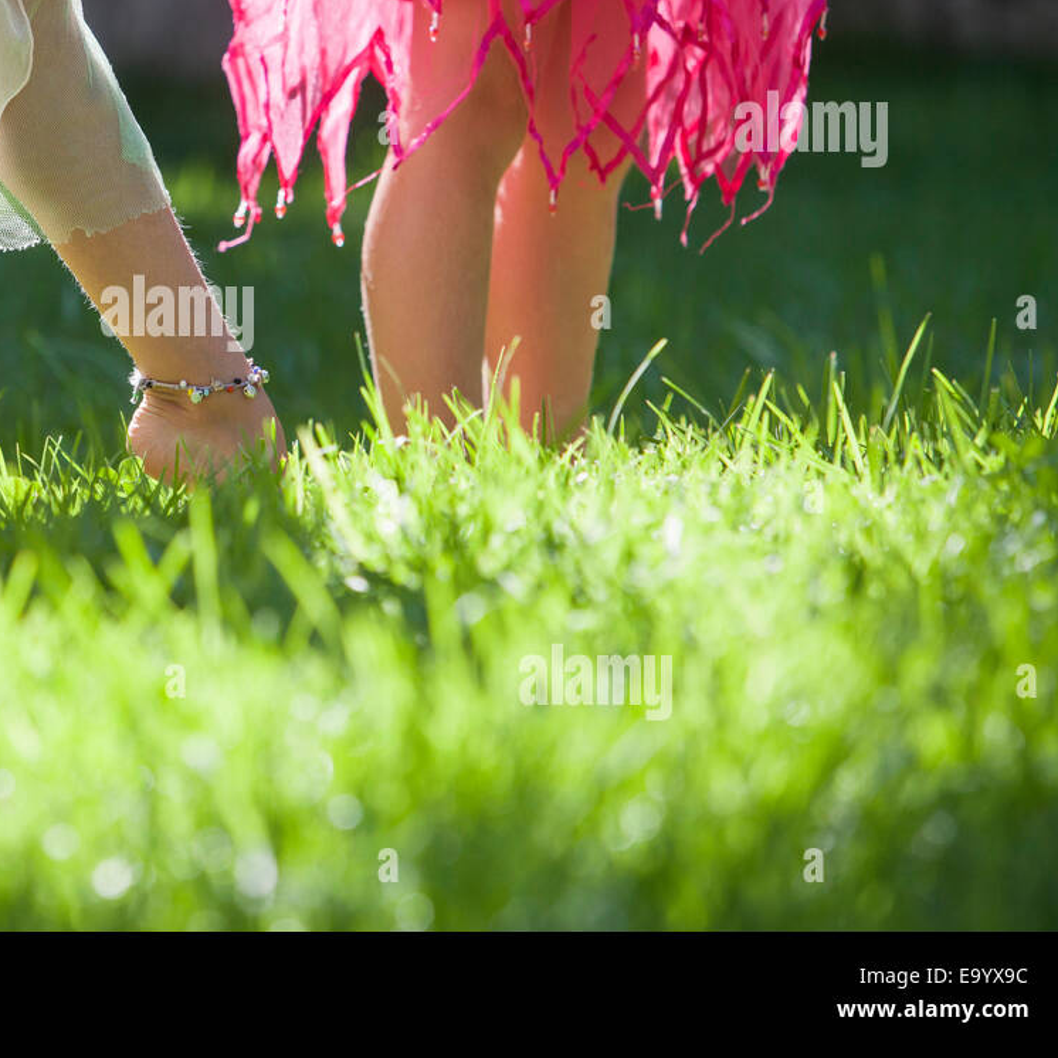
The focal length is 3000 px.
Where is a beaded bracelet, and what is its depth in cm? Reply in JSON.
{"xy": [200, 389], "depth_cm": 140.5}
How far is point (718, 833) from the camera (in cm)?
98.1
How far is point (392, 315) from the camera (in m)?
1.425
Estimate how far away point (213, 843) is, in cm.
98.2
